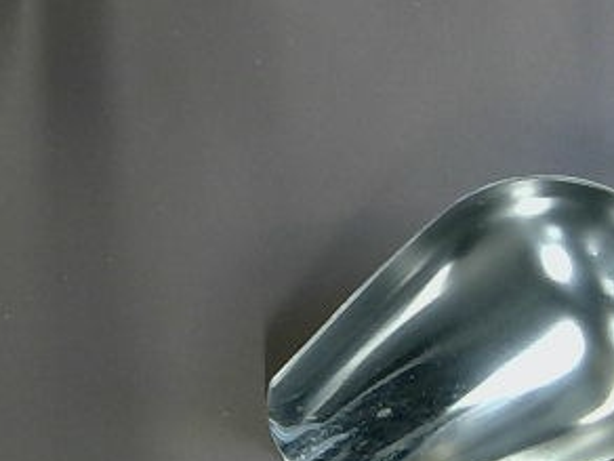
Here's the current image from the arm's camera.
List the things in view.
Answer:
A shiny metal scoop, a grey-brown surface
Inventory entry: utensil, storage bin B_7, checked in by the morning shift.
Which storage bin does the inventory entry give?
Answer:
The entry gives storage bin B_7.
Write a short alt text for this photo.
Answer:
A shiny metal scoop-like object lies at the lower right of a plain grey-brown surface.
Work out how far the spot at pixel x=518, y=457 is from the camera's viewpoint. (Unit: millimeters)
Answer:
330 millimeters from the camera.
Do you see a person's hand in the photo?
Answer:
No, there's no hand.
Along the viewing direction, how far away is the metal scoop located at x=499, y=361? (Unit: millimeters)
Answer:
I'd say 329 millimeters.
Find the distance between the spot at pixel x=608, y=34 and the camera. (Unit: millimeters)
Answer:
Around 362 millimeters.
